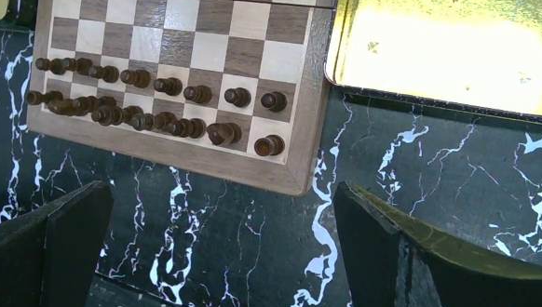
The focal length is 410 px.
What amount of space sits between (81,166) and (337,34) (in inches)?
11.14

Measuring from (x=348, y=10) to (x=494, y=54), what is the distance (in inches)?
4.16

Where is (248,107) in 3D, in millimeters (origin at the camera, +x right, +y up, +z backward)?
(-19, 37, -320)

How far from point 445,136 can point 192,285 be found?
253 millimetres

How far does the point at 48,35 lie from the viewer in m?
0.370

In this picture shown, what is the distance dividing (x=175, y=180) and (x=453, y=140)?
0.235 m

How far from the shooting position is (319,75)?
303 millimetres

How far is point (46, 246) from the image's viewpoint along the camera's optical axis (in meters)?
0.097

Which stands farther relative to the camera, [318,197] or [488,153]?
[318,197]

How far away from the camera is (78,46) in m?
0.361

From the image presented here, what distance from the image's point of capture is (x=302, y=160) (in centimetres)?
31.2

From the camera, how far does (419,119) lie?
0.311m

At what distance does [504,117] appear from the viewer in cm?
28.3

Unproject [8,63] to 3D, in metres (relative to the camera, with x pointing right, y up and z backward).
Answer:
(-0.289, 0.099, -0.420)

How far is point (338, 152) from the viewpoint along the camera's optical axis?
32.9 cm

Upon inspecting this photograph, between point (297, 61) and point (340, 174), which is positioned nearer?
point (297, 61)

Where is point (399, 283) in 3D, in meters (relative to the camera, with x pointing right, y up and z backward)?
(0.029, -0.030, -0.095)

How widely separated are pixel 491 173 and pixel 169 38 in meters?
0.270

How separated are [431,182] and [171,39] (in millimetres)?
237

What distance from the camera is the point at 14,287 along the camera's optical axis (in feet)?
0.272

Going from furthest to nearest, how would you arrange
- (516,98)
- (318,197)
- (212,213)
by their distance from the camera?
(212,213), (318,197), (516,98)

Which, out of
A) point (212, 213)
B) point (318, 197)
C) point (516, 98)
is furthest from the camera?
point (212, 213)

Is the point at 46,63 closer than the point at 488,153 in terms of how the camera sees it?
No
